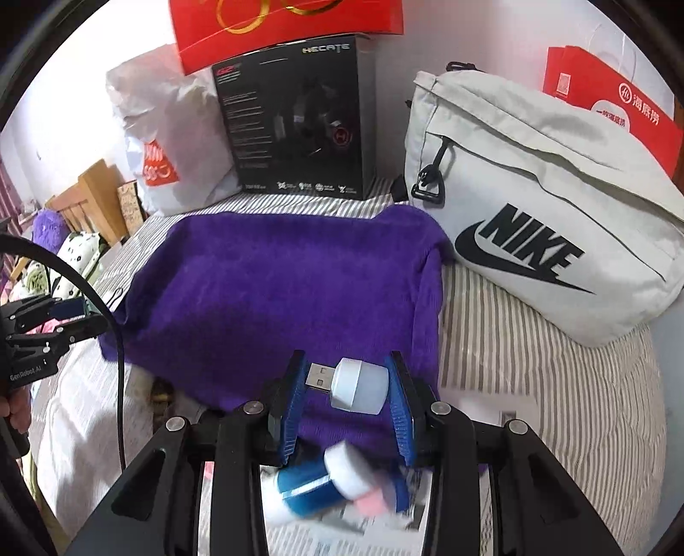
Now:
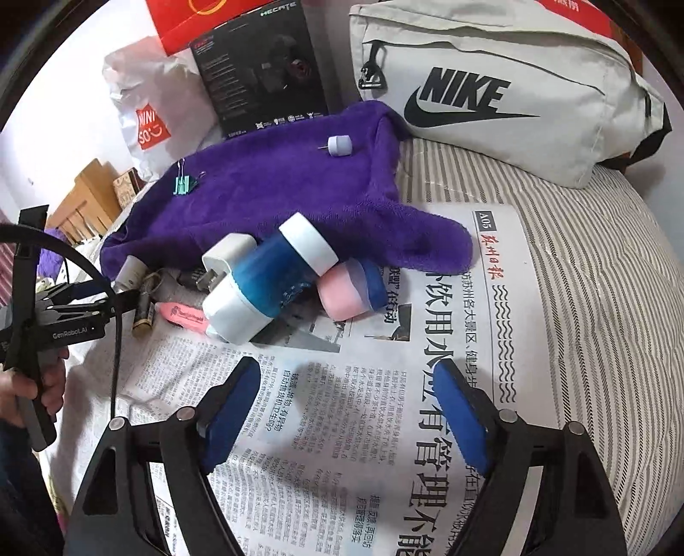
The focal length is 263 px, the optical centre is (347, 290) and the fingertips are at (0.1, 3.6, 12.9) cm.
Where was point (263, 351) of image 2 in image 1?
[299, 523]
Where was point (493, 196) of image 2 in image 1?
[522, 375]
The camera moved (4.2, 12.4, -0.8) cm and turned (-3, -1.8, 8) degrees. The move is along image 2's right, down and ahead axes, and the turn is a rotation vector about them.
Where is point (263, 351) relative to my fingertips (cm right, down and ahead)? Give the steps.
In image 1: (299, 523)
Lens distortion: too large to triangulate
Depth by eye ≈ 14.4 cm
Right of the camera ≈ -4.9 cm
Down from the camera ≈ 3.5 cm
From the fingertips = (right, down, depth) - fingertips = (-4.9, 3.5, 14.4) - (0.1, 3.6, 12.9) = (-5.0, -0.1, 1.5) cm
If I closed now, would that point be between the fingertips? maybe
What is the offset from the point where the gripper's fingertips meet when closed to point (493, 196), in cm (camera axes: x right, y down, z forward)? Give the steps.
In image 1: (522, 375)
Lens distortion: too large to triangulate
Depth by eye ≈ 19.1 cm
Right of the camera ≈ 12.5 cm
Down from the camera ≈ -8.1 cm
From the fingertips = (right, down, depth) - fingertips = (12.5, -8.1, 19.1) - (0.1, 3.6, 12.9) = (12.4, -11.7, 6.2) cm
If I closed now, would that point be between the fingertips? no
